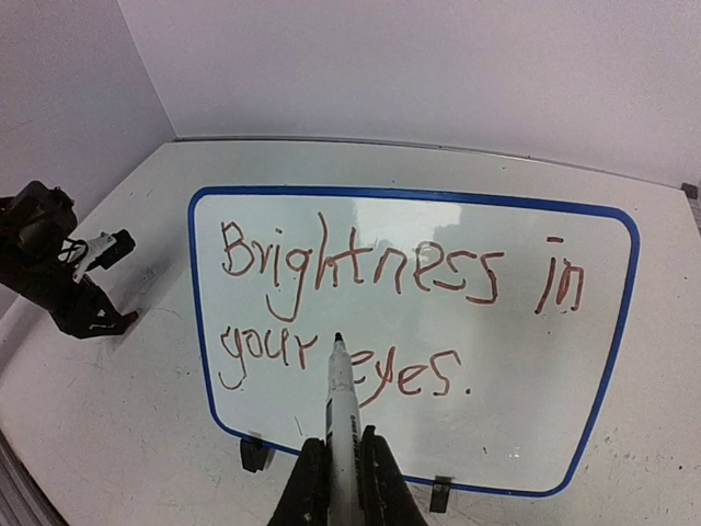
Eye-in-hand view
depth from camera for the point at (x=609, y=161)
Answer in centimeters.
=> 49.3
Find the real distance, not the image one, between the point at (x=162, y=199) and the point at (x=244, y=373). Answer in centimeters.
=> 51.9
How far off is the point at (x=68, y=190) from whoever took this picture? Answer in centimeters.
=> 69.1
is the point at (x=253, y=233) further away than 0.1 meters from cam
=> Yes.
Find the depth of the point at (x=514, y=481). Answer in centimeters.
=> 23.2
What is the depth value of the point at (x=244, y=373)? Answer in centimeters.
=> 27.3
